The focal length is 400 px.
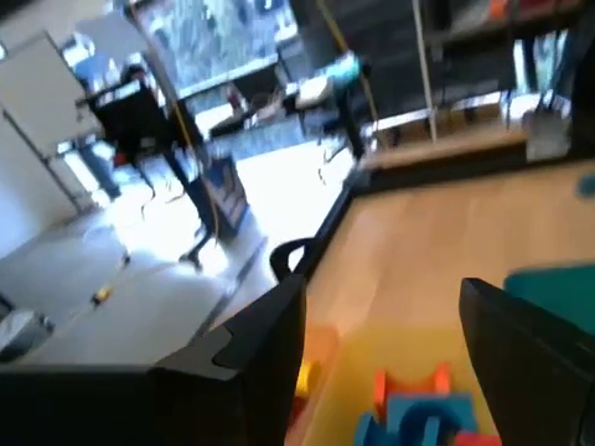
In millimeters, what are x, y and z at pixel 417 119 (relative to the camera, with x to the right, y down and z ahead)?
(922, -796, 3015)

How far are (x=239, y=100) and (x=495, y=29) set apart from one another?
5.733 ft

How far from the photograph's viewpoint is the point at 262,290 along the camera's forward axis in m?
2.138

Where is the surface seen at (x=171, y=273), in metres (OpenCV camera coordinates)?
(-0.822, 0.332, 2.739)

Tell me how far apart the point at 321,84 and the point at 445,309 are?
5.680 feet

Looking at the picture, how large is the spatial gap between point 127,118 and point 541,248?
2.251 metres

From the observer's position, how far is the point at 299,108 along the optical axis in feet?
6.209

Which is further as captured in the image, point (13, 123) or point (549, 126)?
point (13, 123)

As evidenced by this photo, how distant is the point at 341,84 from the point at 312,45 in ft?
3.818

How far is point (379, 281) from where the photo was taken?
18.43 inches

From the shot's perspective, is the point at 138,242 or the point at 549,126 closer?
the point at 549,126

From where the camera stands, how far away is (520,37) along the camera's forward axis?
75.8 centimetres

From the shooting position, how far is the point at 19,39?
368.8cm

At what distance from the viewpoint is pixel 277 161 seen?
368.1cm

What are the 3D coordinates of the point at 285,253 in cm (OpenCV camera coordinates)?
(-1.5, 4.2, 56.0)

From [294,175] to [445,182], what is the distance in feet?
9.626

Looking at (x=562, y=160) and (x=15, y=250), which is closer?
(x=562, y=160)

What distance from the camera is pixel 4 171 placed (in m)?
3.980

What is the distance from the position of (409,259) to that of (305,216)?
88.44 inches

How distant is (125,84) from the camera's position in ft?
7.210

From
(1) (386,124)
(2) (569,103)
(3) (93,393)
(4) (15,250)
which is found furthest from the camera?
(4) (15,250)

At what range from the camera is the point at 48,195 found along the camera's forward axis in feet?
13.978

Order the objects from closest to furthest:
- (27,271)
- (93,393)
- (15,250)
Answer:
(93,393) → (27,271) → (15,250)
